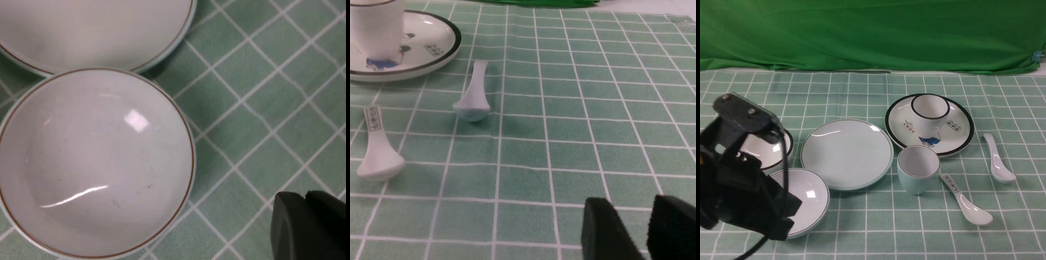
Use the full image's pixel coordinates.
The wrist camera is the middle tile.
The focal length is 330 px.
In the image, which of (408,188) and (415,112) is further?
(415,112)

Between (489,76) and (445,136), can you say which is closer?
(445,136)

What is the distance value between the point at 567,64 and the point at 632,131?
147 mm

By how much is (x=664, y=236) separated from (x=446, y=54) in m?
0.363

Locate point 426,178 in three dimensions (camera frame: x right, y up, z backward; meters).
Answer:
(-0.087, -0.044, -0.291)

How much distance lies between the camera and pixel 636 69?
18.16 inches

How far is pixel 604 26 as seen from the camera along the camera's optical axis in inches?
22.20

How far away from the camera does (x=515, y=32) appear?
20.80 inches

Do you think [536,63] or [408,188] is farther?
[536,63]

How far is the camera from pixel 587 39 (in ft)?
1.717

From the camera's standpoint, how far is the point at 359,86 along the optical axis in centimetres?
38.9

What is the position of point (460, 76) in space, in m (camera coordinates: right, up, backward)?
(-0.080, 0.069, -0.421)

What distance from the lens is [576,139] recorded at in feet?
1.131

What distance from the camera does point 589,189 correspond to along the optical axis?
0.296 meters

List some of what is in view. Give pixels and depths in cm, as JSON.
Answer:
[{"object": "spoon", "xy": [473, 94], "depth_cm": 37.1}]

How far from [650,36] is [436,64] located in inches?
13.85

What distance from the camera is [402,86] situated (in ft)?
1.290

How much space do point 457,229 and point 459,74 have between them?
22.8 cm
